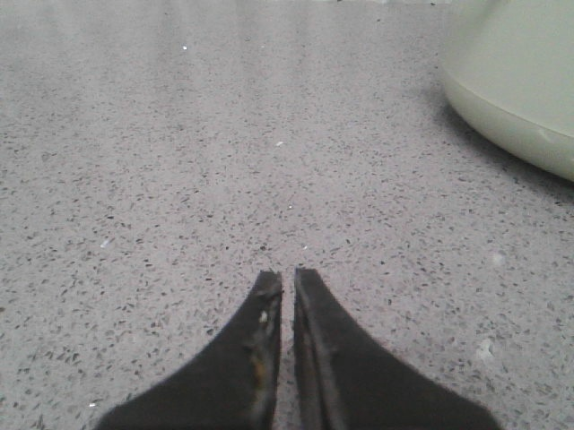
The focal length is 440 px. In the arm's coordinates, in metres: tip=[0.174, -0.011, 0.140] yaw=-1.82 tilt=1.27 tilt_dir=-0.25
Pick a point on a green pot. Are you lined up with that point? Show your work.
Green pot: at (517, 81)
Going straight down, the gripper lands at: (281, 398)
Gap right in the image ≈ 0.114 m
Gap up in the image ≈ 0.137 m
Image right, in the arm's axes = (cos(yaw), sin(yaw)) = (cos(-1.82), sin(-1.82)) = (-0.247, -0.969)
Image up, in the arm's axes = (-sin(yaw), cos(yaw)) = (0.969, -0.247)
Move = gap right × image right + gap up × image up = 0.114 × (-0.247, -0.969) + 0.137 × (0.969, -0.247) = (0.105, -0.144) m
Target = tip + move = (0.174, -0.011) + (0.105, -0.144) = (0.279, -0.155) m
Length of the move = √(0.105² + (-0.144)²) = 0.178 m
Lined up (within 0.02 m)? 0.178 ≥ 0.02, so no
